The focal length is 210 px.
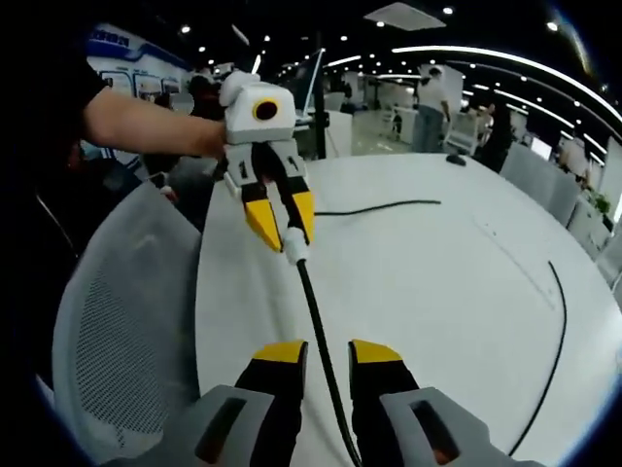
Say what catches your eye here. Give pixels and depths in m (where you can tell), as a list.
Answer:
- cable (316, 322)
- gland (293, 251): 0.166 m

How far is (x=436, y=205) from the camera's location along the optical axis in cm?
43.4

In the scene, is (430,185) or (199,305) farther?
(430,185)

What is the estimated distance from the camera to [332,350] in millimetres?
208

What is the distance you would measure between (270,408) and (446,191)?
0.622 meters

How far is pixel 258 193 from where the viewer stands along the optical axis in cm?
17.7

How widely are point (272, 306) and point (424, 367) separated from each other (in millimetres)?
202

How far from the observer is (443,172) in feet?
1.993

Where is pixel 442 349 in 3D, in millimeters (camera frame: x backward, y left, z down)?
(-191, -150, 130)

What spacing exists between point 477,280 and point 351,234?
24.0 cm

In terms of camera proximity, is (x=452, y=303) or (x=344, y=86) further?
(x=344, y=86)

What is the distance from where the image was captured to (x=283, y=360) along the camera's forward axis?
81 mm

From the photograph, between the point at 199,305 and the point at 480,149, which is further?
the point at 480,149

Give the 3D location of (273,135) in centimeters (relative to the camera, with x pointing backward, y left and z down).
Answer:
(-19.8, 4.8, -11.4)

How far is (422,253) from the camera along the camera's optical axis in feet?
1.043

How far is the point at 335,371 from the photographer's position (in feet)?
0.616

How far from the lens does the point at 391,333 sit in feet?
0.717

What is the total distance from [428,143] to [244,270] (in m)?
3.733
